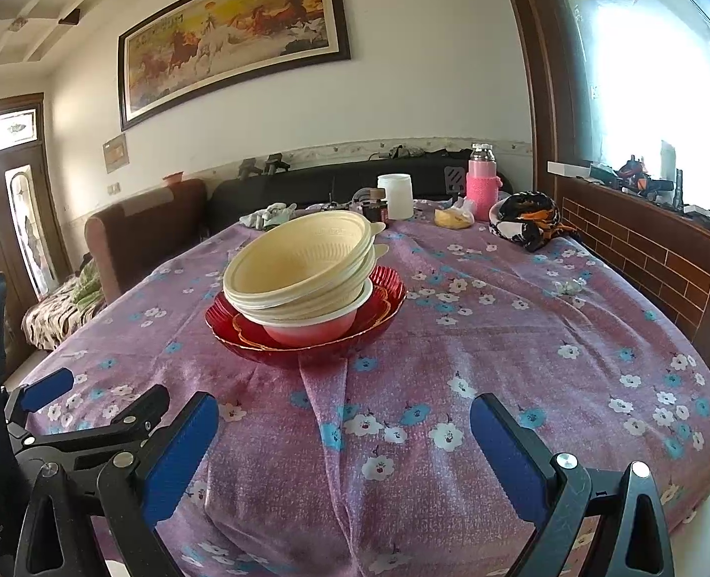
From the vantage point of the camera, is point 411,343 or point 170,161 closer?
point 411,343

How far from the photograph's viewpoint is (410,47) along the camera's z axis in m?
1.500

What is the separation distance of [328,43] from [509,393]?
2158 mm

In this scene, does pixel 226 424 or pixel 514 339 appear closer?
pixel 226 424

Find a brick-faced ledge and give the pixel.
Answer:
[649, 255]

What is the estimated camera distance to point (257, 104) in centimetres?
174.0

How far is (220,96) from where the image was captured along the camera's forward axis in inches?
67.24

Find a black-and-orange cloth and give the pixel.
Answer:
(529, 223)

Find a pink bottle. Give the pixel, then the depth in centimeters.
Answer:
(482,180), 64.8 centimeters

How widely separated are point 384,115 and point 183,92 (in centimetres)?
149.3

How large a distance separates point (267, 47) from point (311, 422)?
2.258m

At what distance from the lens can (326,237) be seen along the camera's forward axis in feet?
1.058

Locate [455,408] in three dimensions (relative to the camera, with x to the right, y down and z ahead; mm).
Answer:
(74, 87, 204)

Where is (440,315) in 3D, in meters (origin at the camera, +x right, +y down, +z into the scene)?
(0.097, 0.030, 0.338)

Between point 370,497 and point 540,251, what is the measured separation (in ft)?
1.724

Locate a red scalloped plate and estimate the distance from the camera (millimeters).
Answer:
[384, 310], 270 millimeters

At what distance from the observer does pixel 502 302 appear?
0.347 meters

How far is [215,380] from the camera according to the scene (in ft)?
0.840

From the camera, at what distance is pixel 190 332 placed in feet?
1.128

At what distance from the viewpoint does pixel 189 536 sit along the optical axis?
12.4 cm

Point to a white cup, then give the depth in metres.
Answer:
[395, 195], 0.718 metres

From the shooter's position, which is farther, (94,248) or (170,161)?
(170,161)
